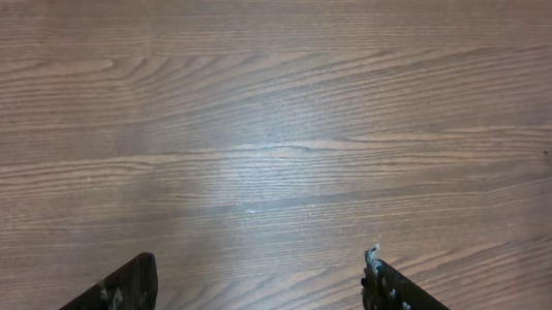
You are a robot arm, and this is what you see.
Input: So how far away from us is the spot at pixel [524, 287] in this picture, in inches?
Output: Looks like 18.6 in.
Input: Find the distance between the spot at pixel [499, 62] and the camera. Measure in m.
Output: Depth: 0.511 m.
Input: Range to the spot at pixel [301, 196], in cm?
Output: The camera is 43.2 cm from the spot at pixel [301, 196].
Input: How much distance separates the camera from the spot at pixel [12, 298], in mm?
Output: Its depth is about 360 mm.
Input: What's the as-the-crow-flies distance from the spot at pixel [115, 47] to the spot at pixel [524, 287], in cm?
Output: About 63.6 cm apart.
